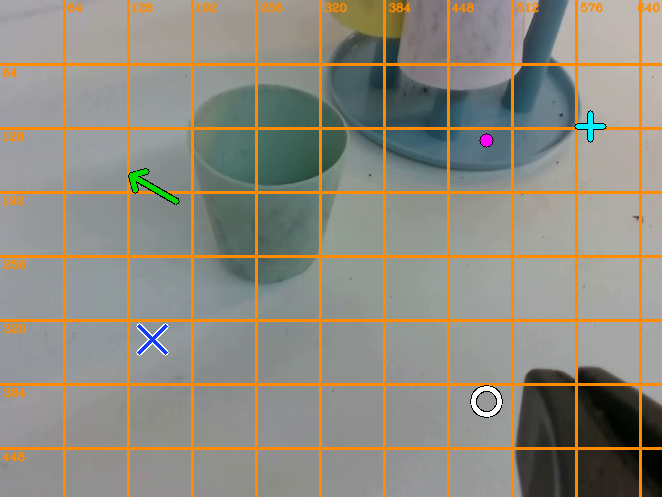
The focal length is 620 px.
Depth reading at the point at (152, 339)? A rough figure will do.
31 cm.

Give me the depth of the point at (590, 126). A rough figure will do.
45 cm.

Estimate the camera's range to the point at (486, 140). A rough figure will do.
43 cm.

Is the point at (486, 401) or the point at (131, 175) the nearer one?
The point at (486, 401).

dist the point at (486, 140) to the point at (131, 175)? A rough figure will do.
24 cm.

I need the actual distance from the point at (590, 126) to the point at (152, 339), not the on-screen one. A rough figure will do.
33 cm.

